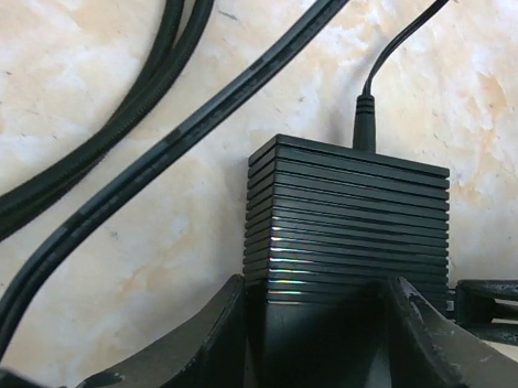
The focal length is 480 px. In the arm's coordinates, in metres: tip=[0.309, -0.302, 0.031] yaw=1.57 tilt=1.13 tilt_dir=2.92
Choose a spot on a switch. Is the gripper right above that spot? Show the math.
Switch: at (346, 217)
Spot straight below the gripper: (322, 289)
Offset right in the image ≈ 0.006 m
Offset up in the image ≈ 0.022 m
Image right, in the arm's axes = (cos(yaw), sin(yaw)) = (cos(1.57), sin(1.57)) = (0.001, 1.000)
Image up, in the arm's axes = (-sin(yaw), cos(yaw)) = (-1.000, 0.001)
Move = offset right * image right + offset up * image up = 0.006 * (0.001, 1.000) + 0.022 * (-1.000, 0.001) = (-0.022, 0.006) m
New position = tip + move = (0.309, -0.302) + (-0.022, 0.006) = (0.287, -0.296) m
Distance to move = sqrt((-0.022)^2 + 0.006^2) = 0.023 m
Lined up (within 0.02 m)? 0.023 >= 0.02, so no
